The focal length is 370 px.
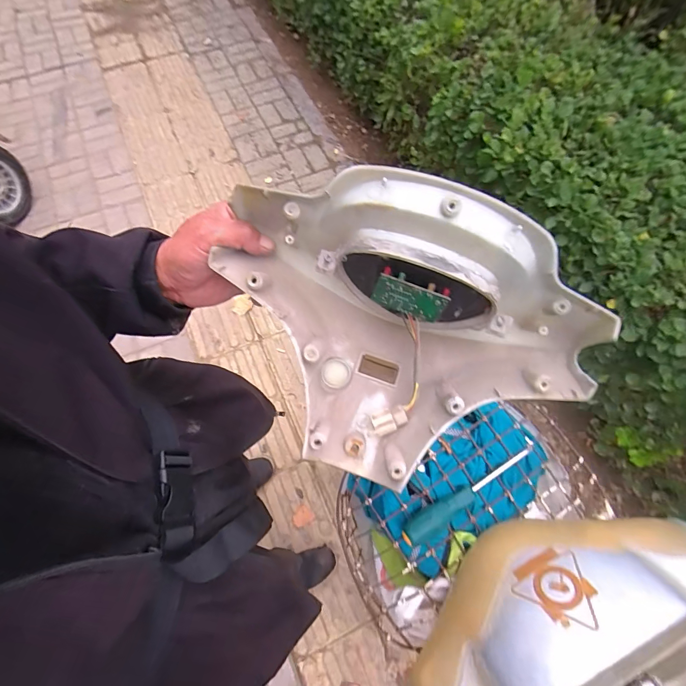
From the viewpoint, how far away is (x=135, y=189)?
193.4cm

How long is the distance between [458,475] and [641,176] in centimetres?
102.8

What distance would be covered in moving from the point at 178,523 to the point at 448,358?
28.5 centimetres

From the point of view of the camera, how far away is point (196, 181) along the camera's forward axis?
77.46 inches

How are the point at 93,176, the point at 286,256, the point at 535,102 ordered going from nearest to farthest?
the point at 286,256 → the point at 535,102 → the point at 93,176

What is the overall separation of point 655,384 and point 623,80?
3.160 feet

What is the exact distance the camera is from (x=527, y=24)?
1.414 metres

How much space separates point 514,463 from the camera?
47.2 cm

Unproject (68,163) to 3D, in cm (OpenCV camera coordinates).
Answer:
(-149.0, -97.3, 200.2)

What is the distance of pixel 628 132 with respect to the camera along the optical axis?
1.031 metres

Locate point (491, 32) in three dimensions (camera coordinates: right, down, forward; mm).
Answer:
(541, -1128, 1342)

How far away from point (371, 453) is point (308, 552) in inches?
37.92

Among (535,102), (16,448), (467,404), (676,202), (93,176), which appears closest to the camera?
(16,448)

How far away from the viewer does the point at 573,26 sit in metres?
1.383

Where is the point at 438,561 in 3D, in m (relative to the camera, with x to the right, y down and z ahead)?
(0.116, 0.264, 0.446)

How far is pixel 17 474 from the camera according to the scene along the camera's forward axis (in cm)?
19.4

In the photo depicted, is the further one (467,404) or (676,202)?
(676,202)

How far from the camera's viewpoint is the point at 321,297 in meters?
0.360

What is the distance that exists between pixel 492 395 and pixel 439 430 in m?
0.057

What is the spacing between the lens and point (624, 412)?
1084mm

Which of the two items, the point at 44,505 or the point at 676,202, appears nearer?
the point at 44,505

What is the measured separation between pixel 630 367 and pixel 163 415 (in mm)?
1272

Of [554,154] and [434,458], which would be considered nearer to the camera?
[434,458]
